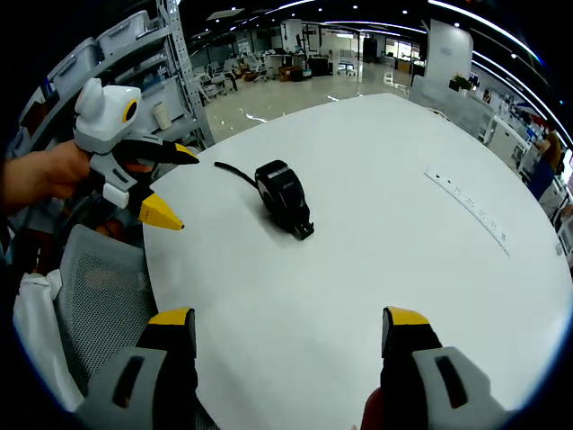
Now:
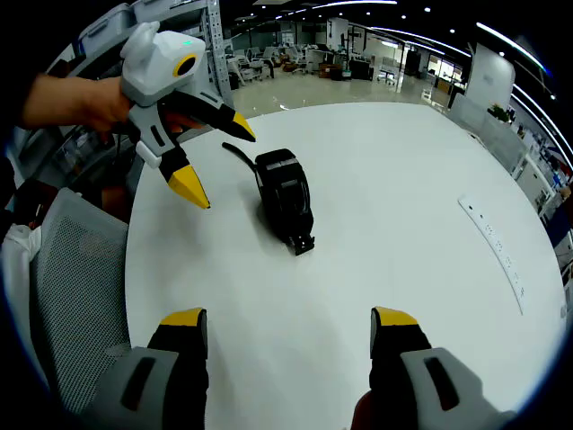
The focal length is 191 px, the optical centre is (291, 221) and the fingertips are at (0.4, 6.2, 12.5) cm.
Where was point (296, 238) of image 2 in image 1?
[299, 227]
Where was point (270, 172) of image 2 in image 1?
[272, 179]
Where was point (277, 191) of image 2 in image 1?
[280, 193]
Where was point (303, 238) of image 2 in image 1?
[304, 226]
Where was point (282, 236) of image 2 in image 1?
[287, 227]
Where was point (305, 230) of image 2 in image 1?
[305, 219]
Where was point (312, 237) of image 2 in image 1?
[312, 223]
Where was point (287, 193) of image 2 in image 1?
[288, 193]
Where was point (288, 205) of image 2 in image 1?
[290, 202]
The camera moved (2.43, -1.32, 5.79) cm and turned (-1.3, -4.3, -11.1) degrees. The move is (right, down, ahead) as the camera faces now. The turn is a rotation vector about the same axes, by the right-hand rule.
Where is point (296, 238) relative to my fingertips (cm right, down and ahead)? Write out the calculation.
Same point in image 1: (299, 227)
Lens distortion: small
Without the rotation = (299, 227) rotated by (1.3, 4.3, 11.1) degrees = (312, 226)
Shift in x = 312 - 296 = 16 px
Pixels from centre = 312 - 291 = 21 px
Depth = (focal length * move right - pixels from centre * move ahead) / shift = (191 * 2.43 - 21 * 5.79) / 16 = (464.13 - 121.59) / 16 = 342.54 / 16 = 21.4 cm
Right of the camera = (x - centre x) * depth / focal length = (296 - 291) * 21.4 / 191 = 0.6 cm
Down from the camera = (y - centre y) * depth / focal length = (238 - 221) * 21.4 / 191 = 1.9 cm
Offset = (right, down, depth) - fingertips = (0.6, 1.9, 21.4) - (0.4, 6.2, 12.5) = (0.2, -4.3, 8.9) cm
If I closed now, would that point be between the fingertips? no
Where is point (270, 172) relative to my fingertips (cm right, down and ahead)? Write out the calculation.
Same point in image 1: (272, 179)
Lens distortion: small
Without the rotation = (272, 179) rotated by (1.3, 4.3, 11.1) degrees = (295, 173)
Shift in x = 295 - 270 = 25 px
Pixels from centre = 295 - 291 = 4 px
Depth = (focal length * move right - pixels from centre * move ahead) / shift = (191 * 2.43 - 4 * 5.79) / 25 = (464.13 - 23.16) / 25 = 440.97 / 25 = 17.6 cm
Right of the camera ~ -2.0 cm
Down from the camera ~ -4.7 cm
Offset = (right, down, depth) - fingertips = (-2.0, -4.7, 17.6) - (0.4, 6.2, 12.5) = (-2.4, -10.9, 5.1) cm
If I closed now, would that point be between the fingertips? no
